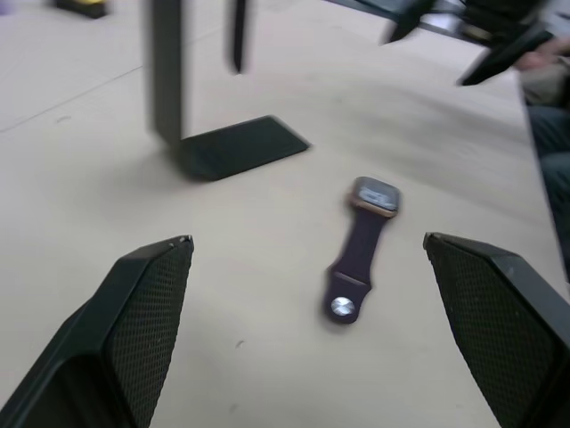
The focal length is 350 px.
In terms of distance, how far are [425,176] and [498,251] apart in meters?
0.23

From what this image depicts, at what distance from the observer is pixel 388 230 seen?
0.24m

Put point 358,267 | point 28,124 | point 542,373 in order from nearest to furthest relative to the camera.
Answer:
point 542,373
point 358,267
point 28,124

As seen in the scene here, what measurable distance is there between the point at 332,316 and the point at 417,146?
21.5 centimetres

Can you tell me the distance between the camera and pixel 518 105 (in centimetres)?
47.9

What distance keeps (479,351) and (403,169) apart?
23.9 cm

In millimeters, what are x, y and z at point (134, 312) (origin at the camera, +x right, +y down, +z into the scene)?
(-27, 18, 65)

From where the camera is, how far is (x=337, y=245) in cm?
22.2

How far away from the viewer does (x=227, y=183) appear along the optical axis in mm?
250

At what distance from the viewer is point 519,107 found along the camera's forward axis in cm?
47.6

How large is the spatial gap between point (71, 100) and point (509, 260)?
0.34m

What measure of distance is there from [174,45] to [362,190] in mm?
157

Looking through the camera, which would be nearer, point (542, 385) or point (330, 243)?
point (542, 385)

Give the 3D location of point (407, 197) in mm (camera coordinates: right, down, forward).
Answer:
(96, -12, 270)

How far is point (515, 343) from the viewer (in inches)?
2.52

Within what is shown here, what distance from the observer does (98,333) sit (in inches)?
2.25

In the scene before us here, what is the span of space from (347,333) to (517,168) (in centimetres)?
27.1

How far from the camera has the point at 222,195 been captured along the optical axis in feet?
0.79

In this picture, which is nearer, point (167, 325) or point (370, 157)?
point (167, 325)

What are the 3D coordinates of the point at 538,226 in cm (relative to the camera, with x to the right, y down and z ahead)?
(20.2, 1.1, 27.2)

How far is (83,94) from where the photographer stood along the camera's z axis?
0.31m

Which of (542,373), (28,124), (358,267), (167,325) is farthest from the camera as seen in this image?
(28,124)

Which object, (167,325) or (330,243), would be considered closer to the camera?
(167,325)
